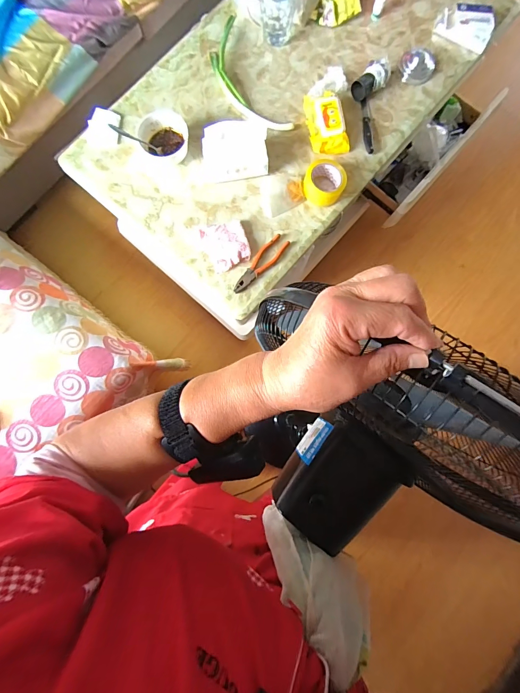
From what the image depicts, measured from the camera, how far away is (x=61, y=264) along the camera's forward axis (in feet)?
4.35

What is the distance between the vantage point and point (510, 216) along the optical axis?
1347mm

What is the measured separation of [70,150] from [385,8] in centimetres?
98.3

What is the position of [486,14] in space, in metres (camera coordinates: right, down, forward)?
(0.624, -0.913, 0.894)

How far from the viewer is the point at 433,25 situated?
941 millimetres

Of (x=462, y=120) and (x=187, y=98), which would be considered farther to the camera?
(x=462, y=120)

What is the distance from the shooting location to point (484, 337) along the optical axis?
1.29m

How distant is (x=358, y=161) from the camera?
0.88 metres

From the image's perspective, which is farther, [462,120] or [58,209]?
[58,209]

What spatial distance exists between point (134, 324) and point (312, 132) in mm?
1018

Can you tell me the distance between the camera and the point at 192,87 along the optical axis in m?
0.93

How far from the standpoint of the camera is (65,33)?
1.05 metres

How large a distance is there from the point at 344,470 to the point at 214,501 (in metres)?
0.25

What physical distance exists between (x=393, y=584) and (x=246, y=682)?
1302mm

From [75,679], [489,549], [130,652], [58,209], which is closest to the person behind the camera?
[75,679]

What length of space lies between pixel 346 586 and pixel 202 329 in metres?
1.09

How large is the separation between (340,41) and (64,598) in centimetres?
132.4

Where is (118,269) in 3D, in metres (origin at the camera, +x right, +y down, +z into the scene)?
(-0.590, -0.321, 1.360)

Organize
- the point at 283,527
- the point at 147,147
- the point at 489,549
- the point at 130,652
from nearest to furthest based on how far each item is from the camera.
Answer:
the point at 130,652 < the point at 283,527 < the point at 147,147 < the point at 489,549

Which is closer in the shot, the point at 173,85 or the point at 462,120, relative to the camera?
the point at 173,85

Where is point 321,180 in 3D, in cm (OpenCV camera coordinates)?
(16.4, -44.3, 87.1)

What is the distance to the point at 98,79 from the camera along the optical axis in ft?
3.86

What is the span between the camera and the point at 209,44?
944mm
